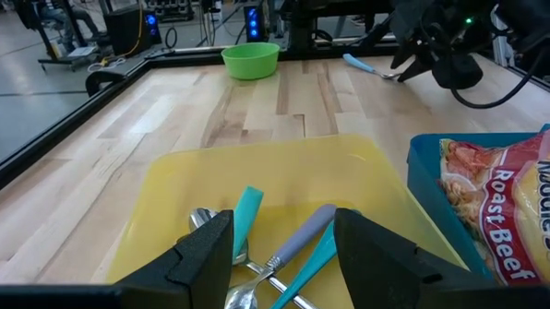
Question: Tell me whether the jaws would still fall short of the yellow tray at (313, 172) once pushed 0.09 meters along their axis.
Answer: yep

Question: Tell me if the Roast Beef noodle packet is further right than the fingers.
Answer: yep

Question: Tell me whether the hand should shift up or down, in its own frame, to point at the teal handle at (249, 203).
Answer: down

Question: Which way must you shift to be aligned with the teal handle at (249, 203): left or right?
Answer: left

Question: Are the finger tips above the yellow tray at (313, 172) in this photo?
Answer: nope

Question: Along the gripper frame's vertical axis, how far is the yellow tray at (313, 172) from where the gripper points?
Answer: down 0.038 meters

